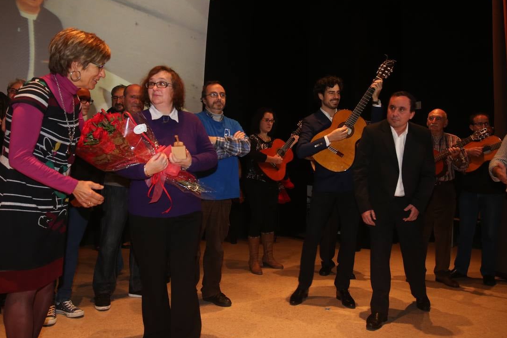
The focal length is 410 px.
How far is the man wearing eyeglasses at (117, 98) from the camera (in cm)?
363.1
